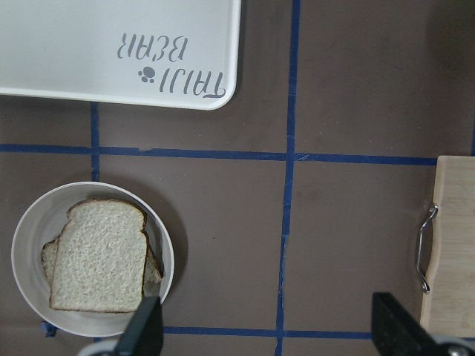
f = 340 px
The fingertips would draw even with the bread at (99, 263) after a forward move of 24.4 cm.
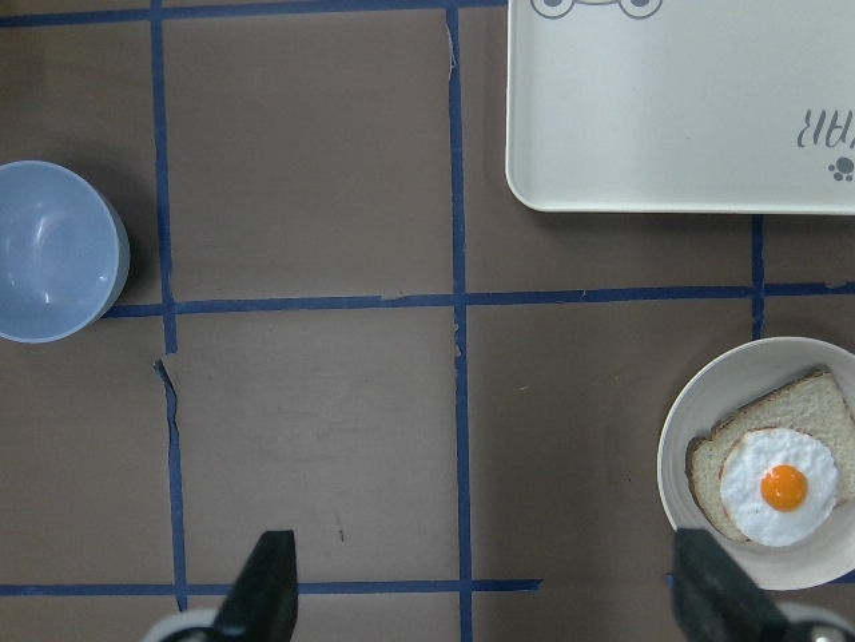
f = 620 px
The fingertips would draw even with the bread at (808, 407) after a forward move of 31.9 cm.
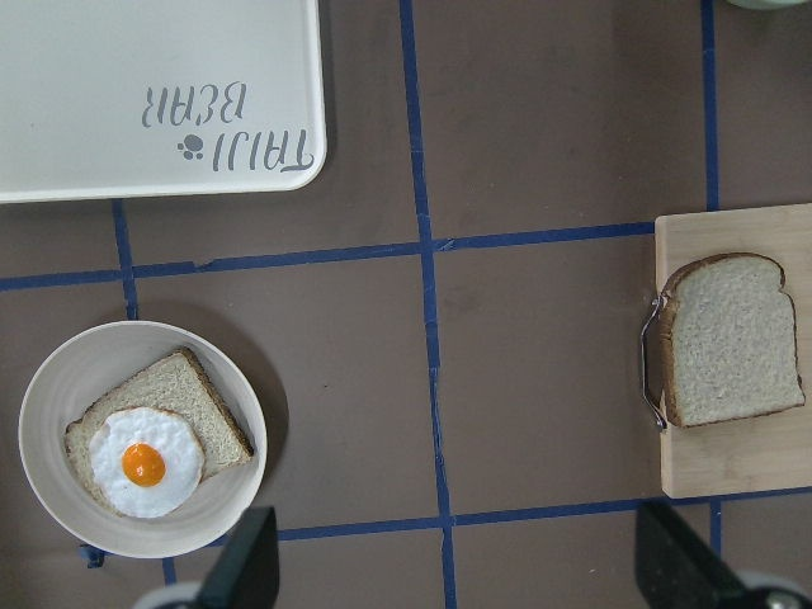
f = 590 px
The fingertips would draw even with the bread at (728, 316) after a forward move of 30.7 cm.
